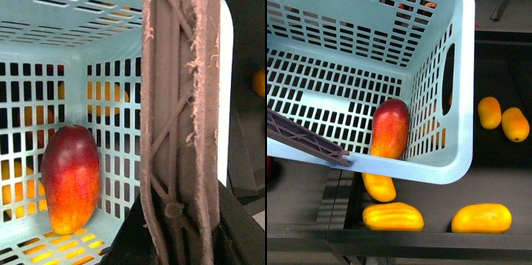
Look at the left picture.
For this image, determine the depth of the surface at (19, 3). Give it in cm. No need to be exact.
20 cm

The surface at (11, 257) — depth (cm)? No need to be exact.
31 cm

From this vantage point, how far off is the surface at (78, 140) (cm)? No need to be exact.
33 cm

